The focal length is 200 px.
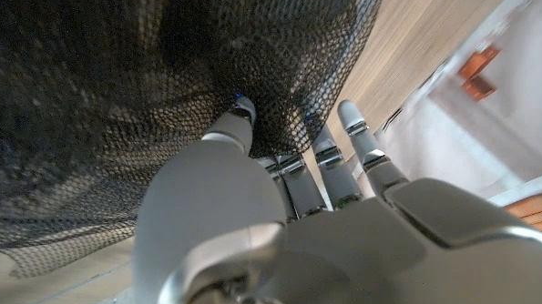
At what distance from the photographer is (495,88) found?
0.299m

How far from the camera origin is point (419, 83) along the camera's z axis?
14.36 inches

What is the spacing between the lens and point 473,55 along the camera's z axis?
309 mm

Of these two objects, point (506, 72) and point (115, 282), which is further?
point (115, 282)

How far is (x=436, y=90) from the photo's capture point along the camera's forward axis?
14.26 inches

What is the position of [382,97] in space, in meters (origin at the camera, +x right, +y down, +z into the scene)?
(0.183, -0.081, 0.336)

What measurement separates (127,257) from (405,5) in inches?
19.57

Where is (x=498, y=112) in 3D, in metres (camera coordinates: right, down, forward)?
(0.340, -0.054, 0.302)

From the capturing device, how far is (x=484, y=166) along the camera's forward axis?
33.3cm

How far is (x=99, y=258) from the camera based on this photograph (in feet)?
0.986

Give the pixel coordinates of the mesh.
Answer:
[122,100]

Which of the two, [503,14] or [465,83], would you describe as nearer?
[503,14]

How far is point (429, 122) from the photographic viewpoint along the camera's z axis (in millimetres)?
387

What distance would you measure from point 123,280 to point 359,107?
582mm

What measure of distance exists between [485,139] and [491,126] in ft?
0.069

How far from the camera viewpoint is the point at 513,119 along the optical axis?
0.956ft

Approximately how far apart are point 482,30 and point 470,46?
0.067ft

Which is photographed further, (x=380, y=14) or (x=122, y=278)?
(x=122, y=278)
